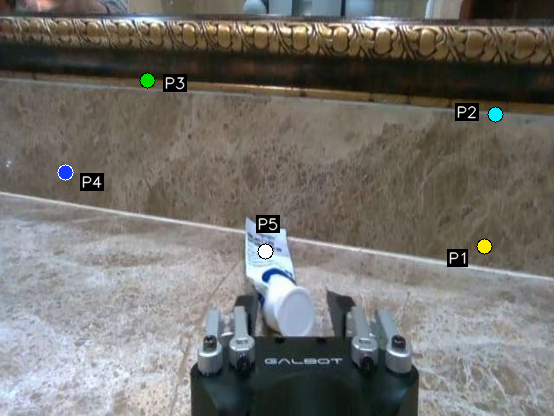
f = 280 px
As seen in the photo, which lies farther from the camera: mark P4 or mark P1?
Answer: mark P4
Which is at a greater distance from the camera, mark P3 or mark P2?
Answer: mark P3
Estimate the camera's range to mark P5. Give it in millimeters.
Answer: 288mm
